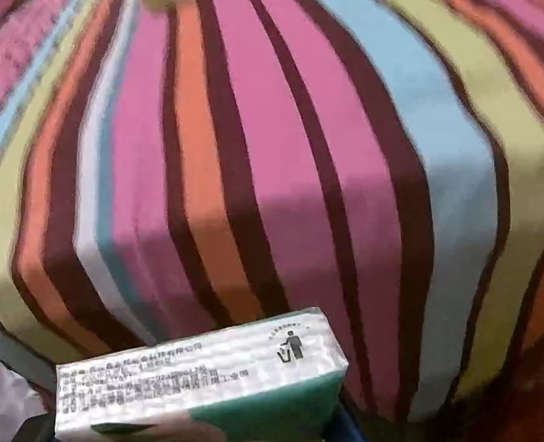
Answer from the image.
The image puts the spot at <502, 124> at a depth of 145 mm.
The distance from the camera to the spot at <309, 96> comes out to 171 mm.
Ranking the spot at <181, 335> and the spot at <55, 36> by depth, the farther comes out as the spot at <55, 36>.
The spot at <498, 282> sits 171 mm from the camera.
